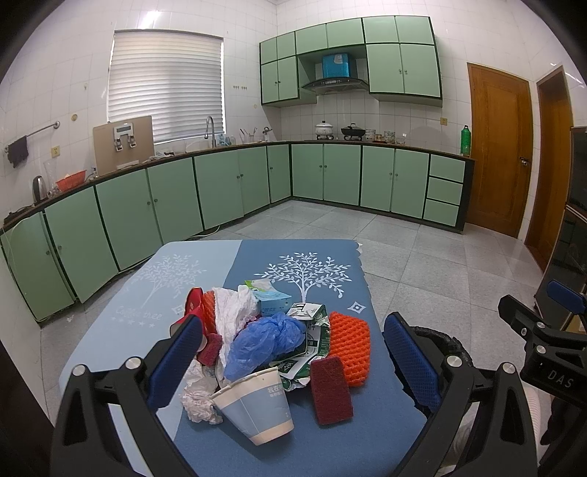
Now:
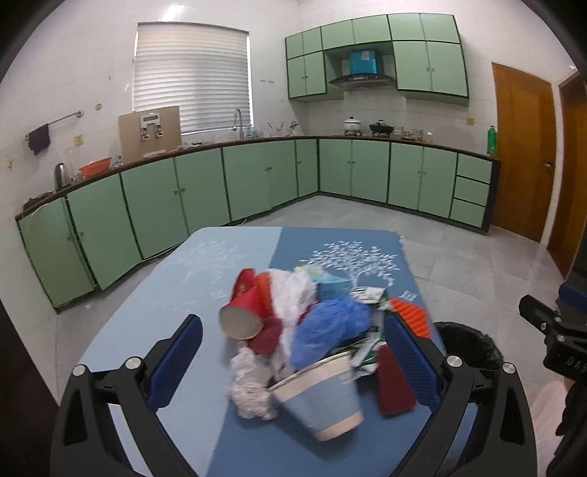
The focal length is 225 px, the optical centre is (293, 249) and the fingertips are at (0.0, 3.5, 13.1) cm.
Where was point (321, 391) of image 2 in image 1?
[250, 402]
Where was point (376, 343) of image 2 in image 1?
[313, 357]
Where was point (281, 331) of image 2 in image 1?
[221, 346]
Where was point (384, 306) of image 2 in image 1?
[320, 322]
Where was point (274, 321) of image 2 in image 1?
[214, 337]
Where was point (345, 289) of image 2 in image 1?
[286, 305]
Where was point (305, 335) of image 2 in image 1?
[237, 351]
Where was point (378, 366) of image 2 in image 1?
[310, 380]
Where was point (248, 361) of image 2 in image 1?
[196, 372]
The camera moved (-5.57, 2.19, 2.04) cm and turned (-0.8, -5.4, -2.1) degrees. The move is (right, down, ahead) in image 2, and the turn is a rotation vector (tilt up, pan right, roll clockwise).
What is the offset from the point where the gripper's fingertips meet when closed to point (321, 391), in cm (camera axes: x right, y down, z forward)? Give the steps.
Match in image 1: (250, 402)
Lens distortion: too large to triangulate
Depth ≈ 17.2 cm
Right of the camera ≈ 2.5 cm
Down from the camera ≈ 12.8 cm
From the fingertips = (right, down, depth) - fingertips = (2.5, 12.8, 17.2) - (0.0, 3.5, 13.1) = (2.5, 9.3, 4.1) cm
Between the fingers? no
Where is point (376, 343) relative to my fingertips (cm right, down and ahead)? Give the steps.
Match in image 1: (313, 357)
Lens distortion: too large to triangulate
Depth ≈ 24.3 cm
Right of the camera ≈ 10.2 cm
Down from the camera ≈ 11.4 cm
From the fingertips = (right, down, depth) - fingertips = (10.2, 11.4, 24.3) - (0.0, 3.5, 13.1) = (10.2, 7.9, 11.2) cm
Between the fingers? no
